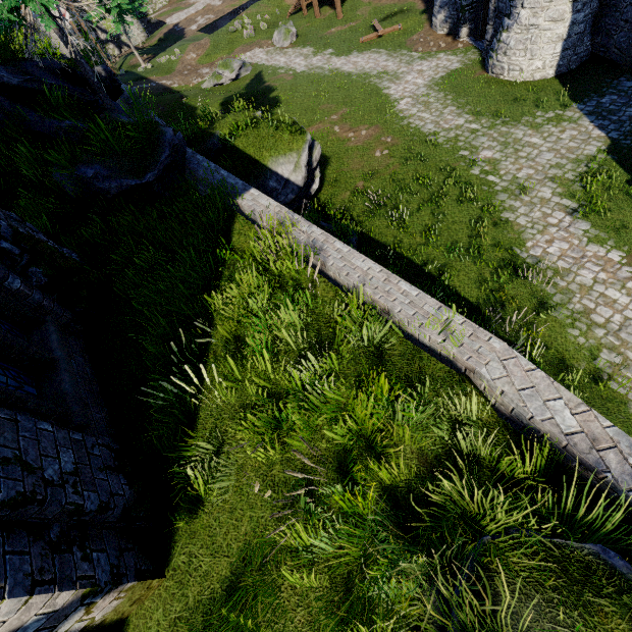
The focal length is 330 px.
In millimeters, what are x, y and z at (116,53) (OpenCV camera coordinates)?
(-25635, -33719, 42189)

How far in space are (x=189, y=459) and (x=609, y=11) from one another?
2338 cm

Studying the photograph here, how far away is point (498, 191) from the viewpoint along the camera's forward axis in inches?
482

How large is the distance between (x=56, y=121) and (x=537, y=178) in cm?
1490

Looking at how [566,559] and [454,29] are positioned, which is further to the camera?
[454,29]

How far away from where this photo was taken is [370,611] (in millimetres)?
2911

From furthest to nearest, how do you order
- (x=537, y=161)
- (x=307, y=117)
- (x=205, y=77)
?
(x=205, y=77), (x=307, y=117), (x=537, y=161)

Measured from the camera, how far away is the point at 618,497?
124 inches

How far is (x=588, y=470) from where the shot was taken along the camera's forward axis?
10.7 ft

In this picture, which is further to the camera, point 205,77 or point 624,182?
point 205,77

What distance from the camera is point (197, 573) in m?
3.42

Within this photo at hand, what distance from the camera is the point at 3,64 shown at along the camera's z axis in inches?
273

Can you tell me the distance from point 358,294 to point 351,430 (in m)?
2.33

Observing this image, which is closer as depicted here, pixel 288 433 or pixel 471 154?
pixel 288 433

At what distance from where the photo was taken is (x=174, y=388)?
473 cm

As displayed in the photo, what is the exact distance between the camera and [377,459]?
3588 mm

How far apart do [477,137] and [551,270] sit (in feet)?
25.9

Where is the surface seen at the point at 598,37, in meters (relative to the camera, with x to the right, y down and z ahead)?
(13.08, -12.88, 15.26)

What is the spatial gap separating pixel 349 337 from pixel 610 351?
26.1 ft

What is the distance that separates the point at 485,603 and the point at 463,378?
209 cm

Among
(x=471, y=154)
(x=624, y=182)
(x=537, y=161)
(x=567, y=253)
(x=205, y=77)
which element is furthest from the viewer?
(x=205, y=77)

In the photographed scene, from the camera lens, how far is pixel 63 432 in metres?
3.35

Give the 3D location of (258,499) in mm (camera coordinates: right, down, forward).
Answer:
(-655, 2091, 3680)
